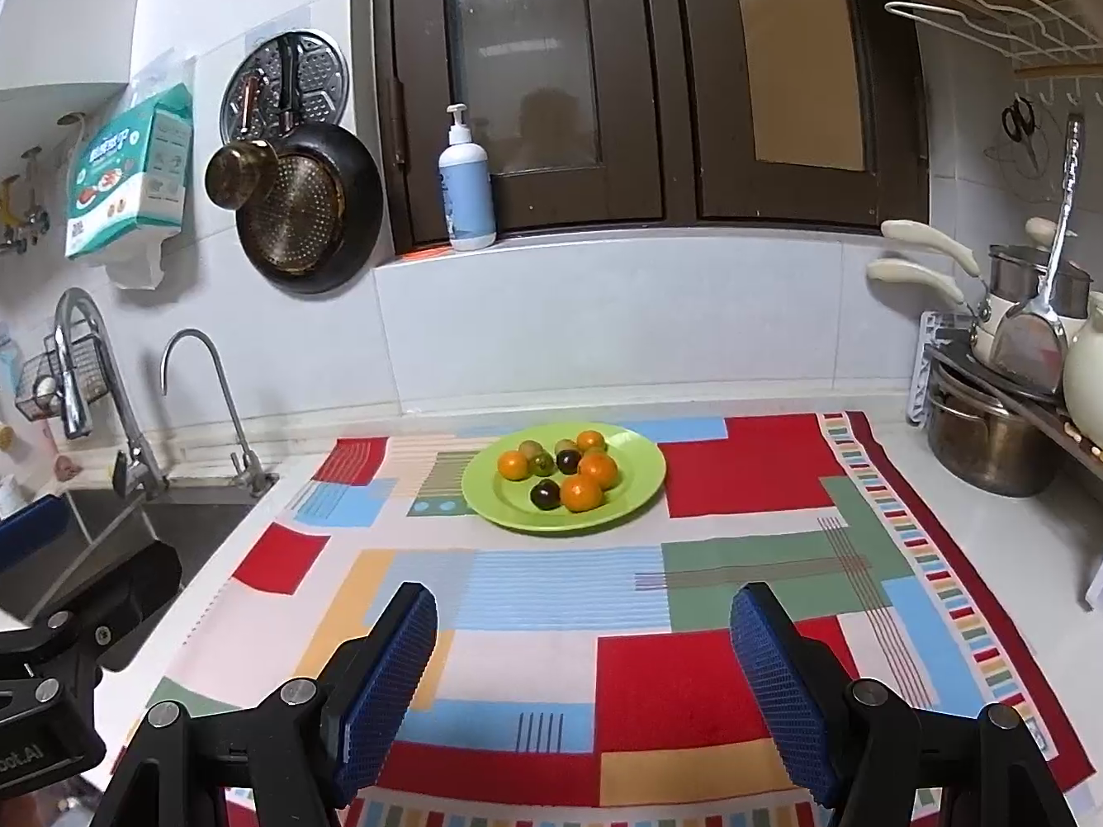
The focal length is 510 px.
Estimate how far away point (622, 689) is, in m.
0.32
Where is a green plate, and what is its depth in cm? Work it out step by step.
Position in the image: (500, 500)
Edges: (462, 477), (664, 477)
Size in pixels = 664 − 462 = 202 px
Real size ≈ 21.7 cm
Distance from the camera = focal length × real size ÷ size in pixels = 510 × 21.7 ÷ 202 = 54.8 cm
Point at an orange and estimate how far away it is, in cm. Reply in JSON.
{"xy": [583, 493], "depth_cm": 48.3}
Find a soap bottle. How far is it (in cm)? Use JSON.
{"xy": [463, 164], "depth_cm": 51.1}
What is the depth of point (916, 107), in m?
0.47
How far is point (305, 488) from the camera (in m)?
0.56
